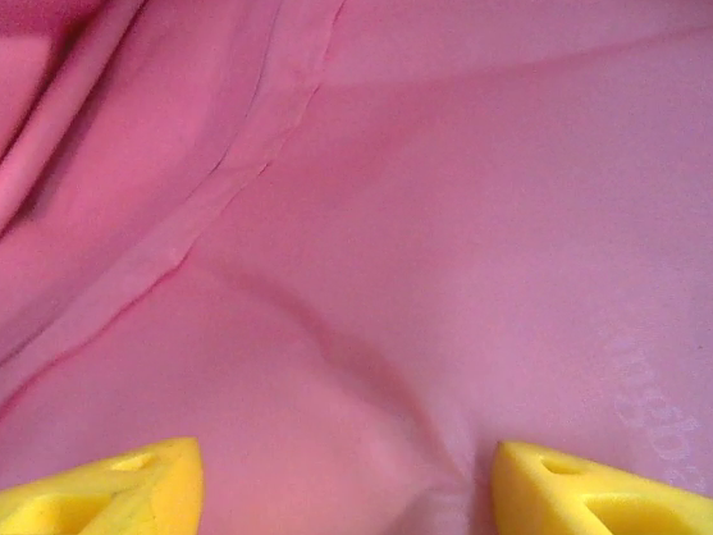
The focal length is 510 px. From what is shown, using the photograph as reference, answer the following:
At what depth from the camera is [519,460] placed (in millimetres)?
84

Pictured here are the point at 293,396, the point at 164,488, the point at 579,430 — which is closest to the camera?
the point at 164,488

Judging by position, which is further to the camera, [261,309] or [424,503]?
[261,309]

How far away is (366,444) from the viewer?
0.350ft

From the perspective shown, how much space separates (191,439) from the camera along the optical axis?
0.288 feet

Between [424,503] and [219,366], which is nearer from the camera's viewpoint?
[424,503]

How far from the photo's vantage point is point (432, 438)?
104mm

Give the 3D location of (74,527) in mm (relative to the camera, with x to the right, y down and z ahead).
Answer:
(-41, 38, 71)

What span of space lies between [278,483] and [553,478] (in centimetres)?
5.7

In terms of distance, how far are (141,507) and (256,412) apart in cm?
5.0

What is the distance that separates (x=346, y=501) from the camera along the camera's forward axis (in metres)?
0.101

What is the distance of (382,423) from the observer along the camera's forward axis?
0.109m

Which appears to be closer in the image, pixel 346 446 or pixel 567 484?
pixel 567 484

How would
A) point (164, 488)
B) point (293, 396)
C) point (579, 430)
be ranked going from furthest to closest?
point (293, 396) → point (579, 430) → point (164, 488)

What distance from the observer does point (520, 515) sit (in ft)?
0.272

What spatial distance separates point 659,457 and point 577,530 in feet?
0.122

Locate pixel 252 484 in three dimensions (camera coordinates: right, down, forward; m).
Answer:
(-0.022, 0.047, 0.106)

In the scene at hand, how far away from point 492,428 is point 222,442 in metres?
0.060

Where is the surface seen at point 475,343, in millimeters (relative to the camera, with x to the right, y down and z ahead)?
(25, 16, 108)

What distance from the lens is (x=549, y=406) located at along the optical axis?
100mm

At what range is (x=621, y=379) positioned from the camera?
0.100 meters
